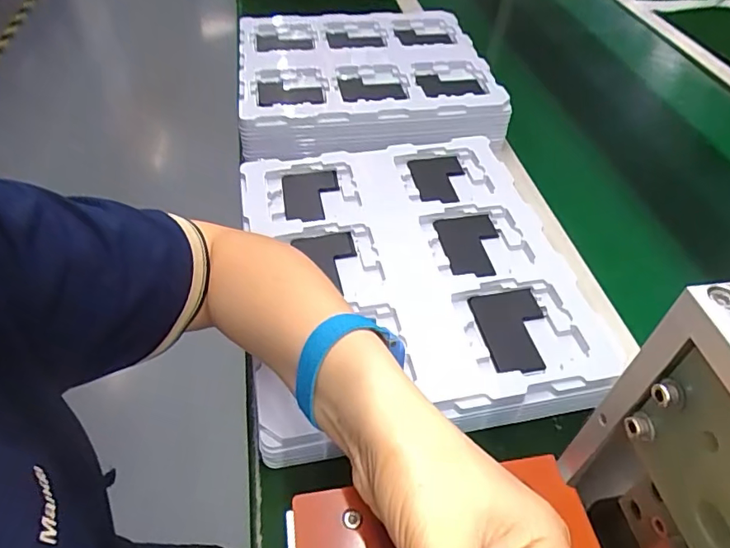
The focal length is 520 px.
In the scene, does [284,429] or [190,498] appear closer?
[284,429]

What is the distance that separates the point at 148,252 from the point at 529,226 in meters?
0.334

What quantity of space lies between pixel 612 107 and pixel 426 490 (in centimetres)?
82.8

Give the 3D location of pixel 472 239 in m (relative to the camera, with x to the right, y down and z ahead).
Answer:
(0.101, -0.032, 0.482)

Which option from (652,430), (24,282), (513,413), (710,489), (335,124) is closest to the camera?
(710,489)

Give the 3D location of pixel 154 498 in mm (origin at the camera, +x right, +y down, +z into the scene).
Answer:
(-322, 343, 790)

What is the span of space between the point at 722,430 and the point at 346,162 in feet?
1.459

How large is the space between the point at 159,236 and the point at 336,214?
0.695ft

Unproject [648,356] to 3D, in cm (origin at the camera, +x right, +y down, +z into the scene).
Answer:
(10.4, 3.0, 18.8)

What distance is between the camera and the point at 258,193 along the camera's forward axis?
521mm

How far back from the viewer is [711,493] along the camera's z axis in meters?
0.171

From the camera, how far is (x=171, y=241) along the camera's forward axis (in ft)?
1.082

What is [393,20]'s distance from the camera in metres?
0.782

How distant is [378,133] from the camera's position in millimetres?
589

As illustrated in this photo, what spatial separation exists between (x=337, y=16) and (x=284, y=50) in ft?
0.422

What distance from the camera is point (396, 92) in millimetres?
631

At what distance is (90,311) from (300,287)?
111 millimetres

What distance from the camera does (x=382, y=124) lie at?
23.19 inches

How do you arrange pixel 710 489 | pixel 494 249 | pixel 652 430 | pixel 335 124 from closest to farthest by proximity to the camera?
pixel 710 489
pixel 652 430
pixel 494 249
pixel 335 124

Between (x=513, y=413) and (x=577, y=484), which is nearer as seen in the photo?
(x=577, y=484)

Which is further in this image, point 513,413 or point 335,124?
point 335,124

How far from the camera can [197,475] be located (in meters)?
0.798

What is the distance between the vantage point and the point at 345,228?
0.488 m
